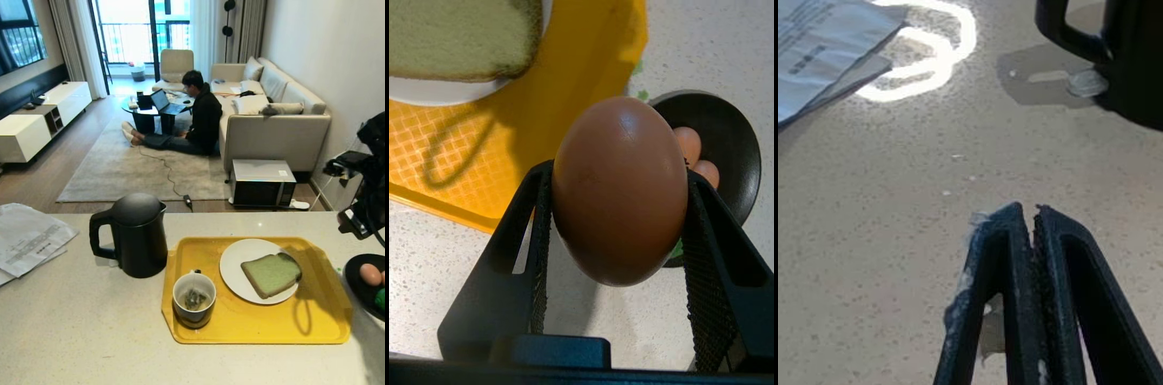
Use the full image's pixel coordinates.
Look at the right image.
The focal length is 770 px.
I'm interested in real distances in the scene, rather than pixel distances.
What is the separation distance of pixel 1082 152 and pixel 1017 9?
8.20 inches

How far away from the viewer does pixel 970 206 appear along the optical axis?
1.699 feet

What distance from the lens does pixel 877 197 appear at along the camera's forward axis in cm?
52.4

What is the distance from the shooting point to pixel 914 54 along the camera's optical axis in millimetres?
656

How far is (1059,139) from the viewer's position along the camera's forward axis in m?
0.57

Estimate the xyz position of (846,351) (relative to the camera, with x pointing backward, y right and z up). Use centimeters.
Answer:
(-42.9, -7.1, -9.1)

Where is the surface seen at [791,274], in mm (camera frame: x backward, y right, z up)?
(-471, -112, -52)

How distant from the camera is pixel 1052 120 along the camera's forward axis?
59.1 centimetres

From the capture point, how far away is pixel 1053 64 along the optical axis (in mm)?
646

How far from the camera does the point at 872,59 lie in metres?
0.65

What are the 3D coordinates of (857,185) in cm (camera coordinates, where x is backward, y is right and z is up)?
(-53.4, -7.9, 0.4)

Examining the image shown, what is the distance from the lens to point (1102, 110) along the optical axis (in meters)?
0.60

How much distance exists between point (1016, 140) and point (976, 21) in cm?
17.1

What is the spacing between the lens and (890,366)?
16.59 inches
